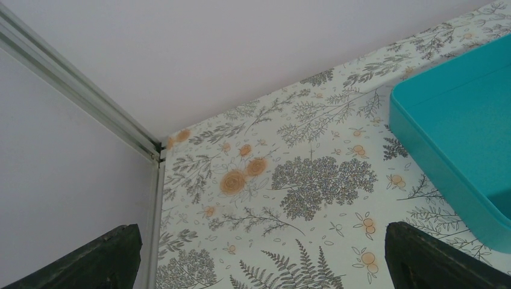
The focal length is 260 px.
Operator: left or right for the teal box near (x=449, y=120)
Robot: Right.
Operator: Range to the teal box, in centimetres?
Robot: 30.8 cm.
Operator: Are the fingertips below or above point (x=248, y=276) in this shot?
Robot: Above.
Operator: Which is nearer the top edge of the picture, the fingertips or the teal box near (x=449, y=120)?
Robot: The teal box near (x=449, y=120).
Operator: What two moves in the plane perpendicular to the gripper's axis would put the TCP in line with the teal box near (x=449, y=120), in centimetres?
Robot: Right 22.6 cm, down 3.4 cm.
